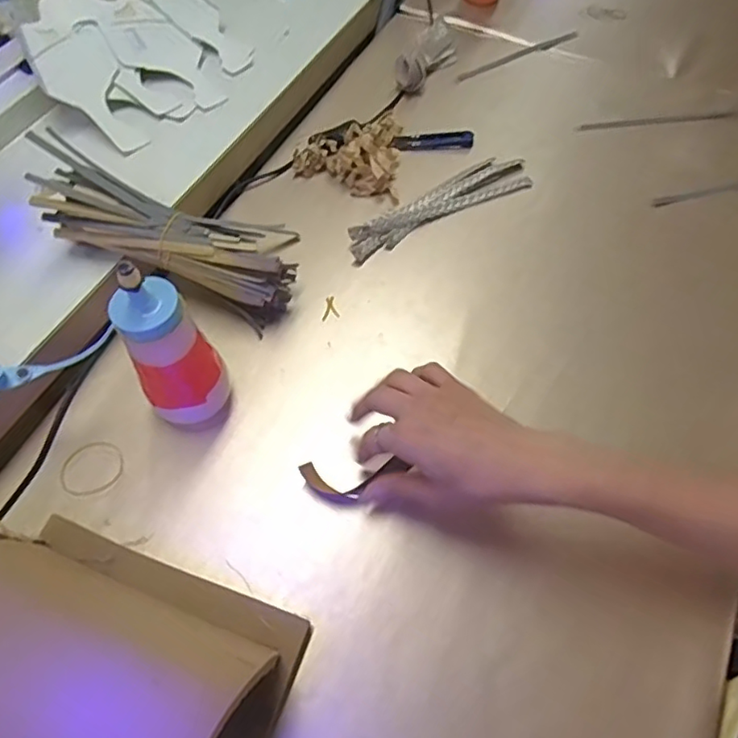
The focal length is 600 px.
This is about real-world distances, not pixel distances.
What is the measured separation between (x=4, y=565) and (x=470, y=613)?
0.296 m

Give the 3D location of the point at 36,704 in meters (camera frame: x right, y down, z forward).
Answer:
(-0.170, 0.171, 0.304)

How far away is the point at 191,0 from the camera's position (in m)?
0.701

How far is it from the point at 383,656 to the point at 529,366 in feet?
0.846

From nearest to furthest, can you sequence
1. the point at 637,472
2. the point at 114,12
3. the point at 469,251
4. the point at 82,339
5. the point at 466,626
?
the point at 637,472
the point at 466,626
the point at 82,339
the point at 469,251
the point at 114,12

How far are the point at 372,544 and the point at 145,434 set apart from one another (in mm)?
203

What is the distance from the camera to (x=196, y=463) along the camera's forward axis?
46.6 centimetres

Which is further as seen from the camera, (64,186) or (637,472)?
(64,186)

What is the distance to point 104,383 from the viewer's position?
1.659ft

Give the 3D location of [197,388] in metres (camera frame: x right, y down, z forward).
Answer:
(-0.127, 0.015, 0.443)

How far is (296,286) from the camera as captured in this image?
558 millimetres

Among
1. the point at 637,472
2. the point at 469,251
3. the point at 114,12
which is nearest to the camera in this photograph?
the point at 637,472

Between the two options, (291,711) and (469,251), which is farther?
(469,251)

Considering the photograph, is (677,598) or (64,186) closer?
(677,598)

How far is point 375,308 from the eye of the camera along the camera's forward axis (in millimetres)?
543

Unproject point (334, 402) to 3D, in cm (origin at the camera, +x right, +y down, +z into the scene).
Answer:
(-2.9, 2.8, 50.0)

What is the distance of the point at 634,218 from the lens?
0.600 metres

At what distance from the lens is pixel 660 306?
0.547 meters

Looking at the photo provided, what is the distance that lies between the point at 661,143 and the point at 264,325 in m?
0.472

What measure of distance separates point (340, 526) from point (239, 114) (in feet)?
1.557

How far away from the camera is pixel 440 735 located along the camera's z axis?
37.1 cm

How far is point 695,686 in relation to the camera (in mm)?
383

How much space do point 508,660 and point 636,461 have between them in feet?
0.510
